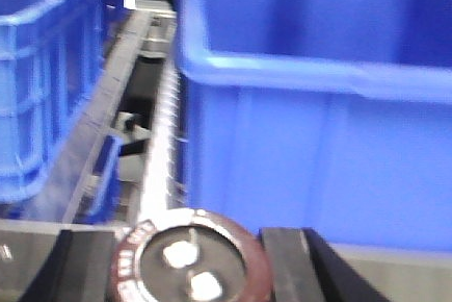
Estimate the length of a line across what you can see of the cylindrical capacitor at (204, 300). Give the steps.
Actual size ≈ 2.6 cm
Opposite edges: (114, 300), (268, 300)
Size in the image = 268 − 114 = 154 px
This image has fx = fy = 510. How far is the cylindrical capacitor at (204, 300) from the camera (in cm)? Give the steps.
Distance = focal length × actual size ÷ size in the image = 510 × 2.6 ÷ 154 = 8.6 cm
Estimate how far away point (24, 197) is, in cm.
45.3
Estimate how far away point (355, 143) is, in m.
0.37
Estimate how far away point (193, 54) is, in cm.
35.1
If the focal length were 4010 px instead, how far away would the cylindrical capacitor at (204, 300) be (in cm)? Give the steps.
Distance = focal length × actual size ÷ size in the image = 4010 × 2.6 ÷ 154 = 67.7 cm
